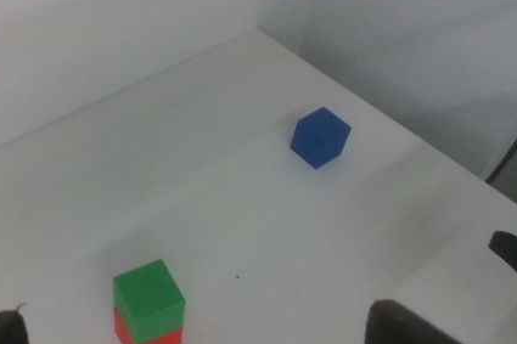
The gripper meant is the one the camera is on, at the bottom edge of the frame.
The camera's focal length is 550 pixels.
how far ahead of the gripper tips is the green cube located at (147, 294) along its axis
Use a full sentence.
The approach depth from the fingertips to the green cube located at (147, 294) is about 12.8 inches.
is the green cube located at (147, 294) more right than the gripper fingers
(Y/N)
N
